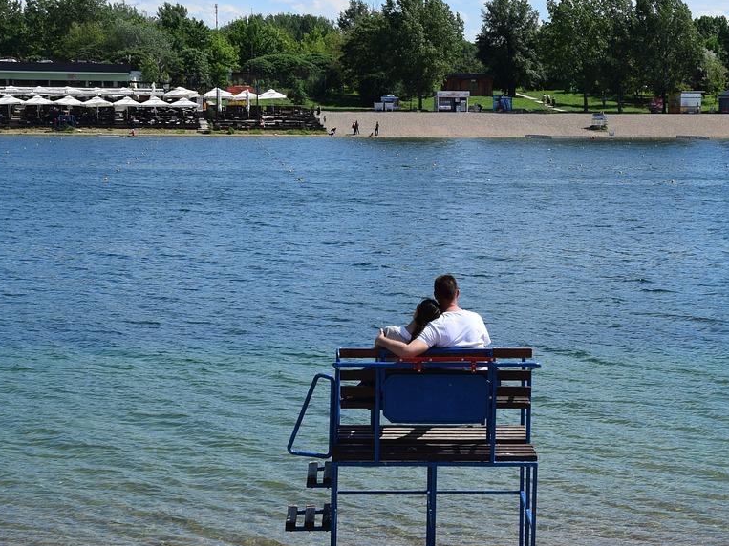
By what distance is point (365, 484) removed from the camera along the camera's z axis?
1342 centimetres

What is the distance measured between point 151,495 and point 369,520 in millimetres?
2488

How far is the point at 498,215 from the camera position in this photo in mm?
48291

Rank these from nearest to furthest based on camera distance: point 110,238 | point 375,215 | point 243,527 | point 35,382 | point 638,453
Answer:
1. point 243,527
2. point 638,453
3. point 35,382
4. point 110,238
5. point 375,215

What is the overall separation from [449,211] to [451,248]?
12600mm

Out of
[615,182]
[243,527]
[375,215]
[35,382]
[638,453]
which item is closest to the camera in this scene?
[243,527]

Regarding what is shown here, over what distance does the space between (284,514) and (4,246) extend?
2697cm

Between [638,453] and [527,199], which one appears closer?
[638,453]

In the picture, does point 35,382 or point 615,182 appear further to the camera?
point 615,182

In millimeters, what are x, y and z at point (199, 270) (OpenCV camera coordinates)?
(-4305, -70, 32245)

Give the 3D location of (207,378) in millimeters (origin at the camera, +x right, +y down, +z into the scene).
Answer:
(-2380, 1606, 18871)

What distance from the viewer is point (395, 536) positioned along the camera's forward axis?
11923 millimetres

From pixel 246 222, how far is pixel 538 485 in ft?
106

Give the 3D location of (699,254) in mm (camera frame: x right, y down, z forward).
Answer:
(10193, -556, 36491)

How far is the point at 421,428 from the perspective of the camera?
10.5m

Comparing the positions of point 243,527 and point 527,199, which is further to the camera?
point 527,199

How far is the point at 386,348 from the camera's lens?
10151 millimetres

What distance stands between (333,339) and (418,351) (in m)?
12.2

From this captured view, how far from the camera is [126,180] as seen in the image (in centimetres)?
6419

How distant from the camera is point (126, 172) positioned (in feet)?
231

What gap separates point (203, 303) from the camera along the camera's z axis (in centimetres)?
2662

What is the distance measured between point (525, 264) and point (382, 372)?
80.3 feet

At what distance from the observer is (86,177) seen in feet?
217
